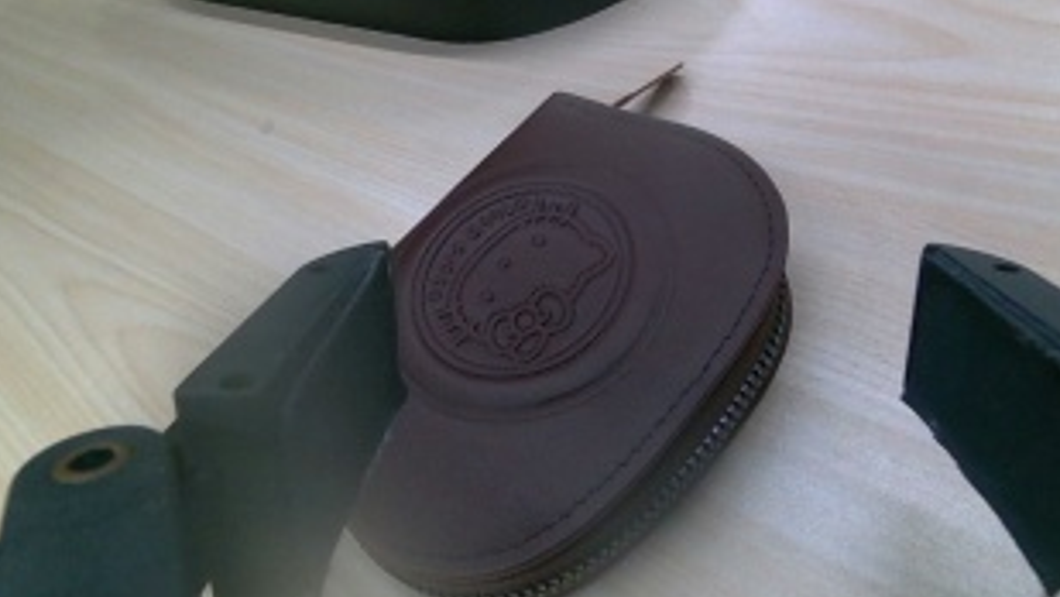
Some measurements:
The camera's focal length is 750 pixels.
The true width of the small brown leather pouch is 0.11 m.
The distance between the lens and the small brown leather pouch is 0.15 m.
